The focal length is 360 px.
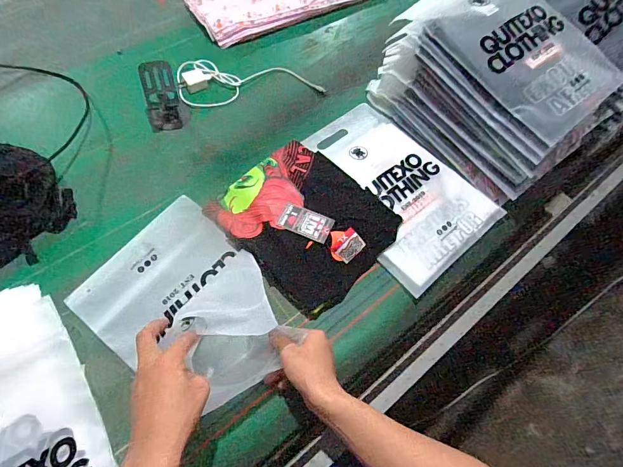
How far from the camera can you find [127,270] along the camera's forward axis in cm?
59.0

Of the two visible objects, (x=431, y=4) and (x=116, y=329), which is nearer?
(x=116, y=329)

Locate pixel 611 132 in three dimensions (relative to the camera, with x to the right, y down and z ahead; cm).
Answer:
(56.7, -19.0, 68.4)

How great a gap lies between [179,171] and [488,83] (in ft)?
1.84

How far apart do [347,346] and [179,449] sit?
27.4 cm

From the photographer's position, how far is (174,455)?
13.55 inches

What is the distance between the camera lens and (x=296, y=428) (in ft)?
1.65

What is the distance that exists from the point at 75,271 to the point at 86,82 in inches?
17.27

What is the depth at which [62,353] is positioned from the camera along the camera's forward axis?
1.580 feet

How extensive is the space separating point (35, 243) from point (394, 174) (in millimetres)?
630

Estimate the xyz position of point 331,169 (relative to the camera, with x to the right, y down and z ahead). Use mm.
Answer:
(37, -120, 676)

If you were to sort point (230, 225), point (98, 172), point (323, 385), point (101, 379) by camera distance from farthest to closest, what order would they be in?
point (98, 172) → point (230, 225) → point (101, 379) → point (323, 385)

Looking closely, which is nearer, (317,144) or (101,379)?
(101,379)

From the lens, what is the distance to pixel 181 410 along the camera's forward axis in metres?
0.36

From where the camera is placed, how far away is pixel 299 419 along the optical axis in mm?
506

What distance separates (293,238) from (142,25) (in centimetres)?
69.3

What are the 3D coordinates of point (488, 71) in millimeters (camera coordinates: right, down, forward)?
(282, -258, 577)

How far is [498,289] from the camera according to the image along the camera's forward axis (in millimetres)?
605

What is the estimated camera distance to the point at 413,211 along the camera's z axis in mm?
642

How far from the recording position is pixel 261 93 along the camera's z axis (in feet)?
2.61

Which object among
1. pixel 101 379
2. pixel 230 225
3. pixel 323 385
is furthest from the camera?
pixel 230 225

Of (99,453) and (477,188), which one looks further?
(477,188)

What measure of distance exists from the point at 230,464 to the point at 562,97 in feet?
2.39
